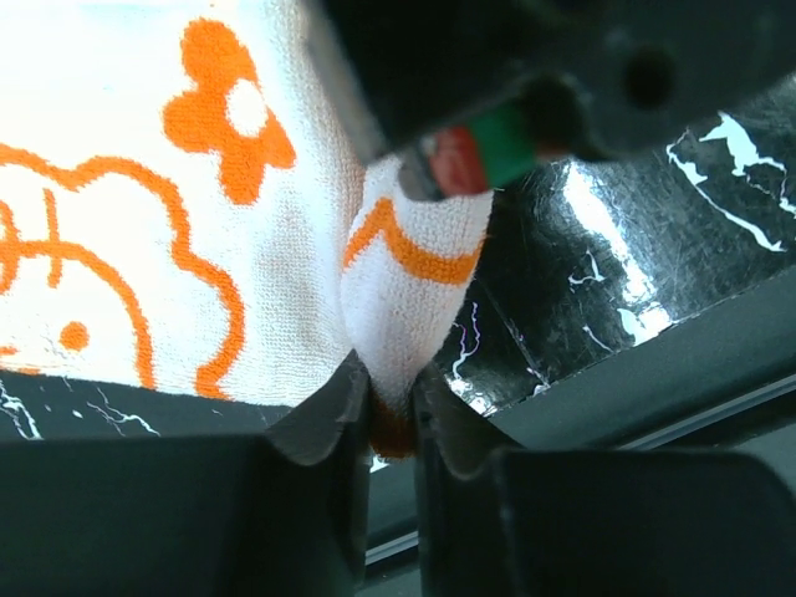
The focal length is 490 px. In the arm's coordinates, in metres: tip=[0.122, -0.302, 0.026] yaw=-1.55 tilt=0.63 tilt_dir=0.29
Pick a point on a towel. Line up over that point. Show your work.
Towel: pixel (203, 245)
Spot straight below the gripper: (393, 365)
Error right in the picture ≈ -0.063 m
Error up in the picture ≈ 0.034 m
Picture right, in the arm's axes = (cos(yaw), sin(yaw)) = (cos(-1.55), sin(-1.55)) = (0.021, -1.000)
Picture up, in the arm's axes = (-sin(yaw), cos(yaw)) = (1.000, 0.021)
Move = error right * picture right + error up * picture up = -0.063 * (0.021, -1.000) + 0.034 * (1.000, 0.021) = (0.033, 0.064) m
Goal = tip + move = (0.122, -0.302) + (0.033, 0.064) = (0.155, -0.238) m
Distance to move = sqrt(0.033^2 + 0.064^2) = 0.072 m
Lined up to begin with (within 0.02 m)? 0.072 >= 0.02, so no
